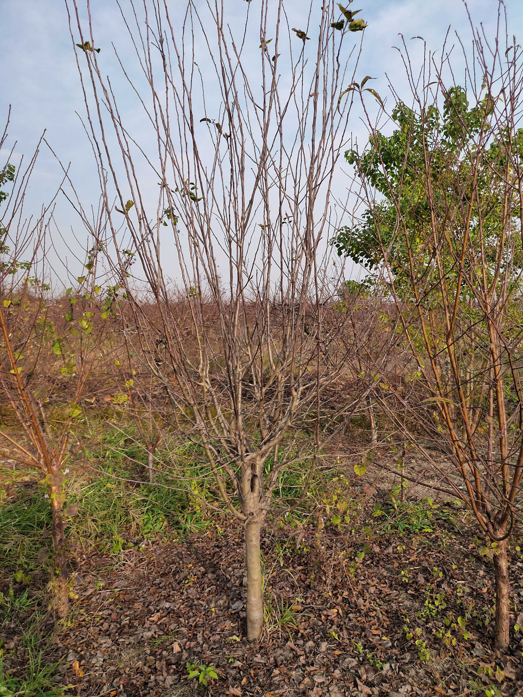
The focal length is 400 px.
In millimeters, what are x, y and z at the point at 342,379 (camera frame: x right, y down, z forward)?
(982, 372, 4887)

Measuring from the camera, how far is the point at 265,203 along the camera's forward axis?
1624mm

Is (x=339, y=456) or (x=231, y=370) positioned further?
(x=339, y=456)

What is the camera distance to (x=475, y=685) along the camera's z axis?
1.92 meters

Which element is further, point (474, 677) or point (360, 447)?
point (360, 447)

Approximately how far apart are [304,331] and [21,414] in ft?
6.66

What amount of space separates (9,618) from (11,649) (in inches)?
11.8

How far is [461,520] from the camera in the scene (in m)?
3.24

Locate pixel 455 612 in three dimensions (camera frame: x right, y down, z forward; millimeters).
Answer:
(1139, 1548, 2352)

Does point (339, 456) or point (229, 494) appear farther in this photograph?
point (229, 494)

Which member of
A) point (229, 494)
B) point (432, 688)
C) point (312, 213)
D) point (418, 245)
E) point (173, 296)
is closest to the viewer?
point (312, 213)

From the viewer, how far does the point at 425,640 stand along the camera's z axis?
2.19 metres

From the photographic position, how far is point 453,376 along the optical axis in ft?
7.31

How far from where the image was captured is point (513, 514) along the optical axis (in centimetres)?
183

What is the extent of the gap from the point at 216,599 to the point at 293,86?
2966 millimetres

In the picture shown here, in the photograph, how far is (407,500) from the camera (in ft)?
11.4

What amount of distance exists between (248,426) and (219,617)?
1.71 metres

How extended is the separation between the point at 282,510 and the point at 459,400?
3.54ft

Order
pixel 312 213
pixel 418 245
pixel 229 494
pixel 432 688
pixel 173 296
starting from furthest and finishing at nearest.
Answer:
pixel 173 296 → pixel 418 245 → pixel 229 494 → pixel 432 688 → pixel 312 213

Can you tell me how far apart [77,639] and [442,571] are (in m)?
2.36

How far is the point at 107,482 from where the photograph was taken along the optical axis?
3.66m

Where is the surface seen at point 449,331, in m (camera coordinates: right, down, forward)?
(0.87, -0.08, 1.85)

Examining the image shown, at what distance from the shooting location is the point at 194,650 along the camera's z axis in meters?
2.27
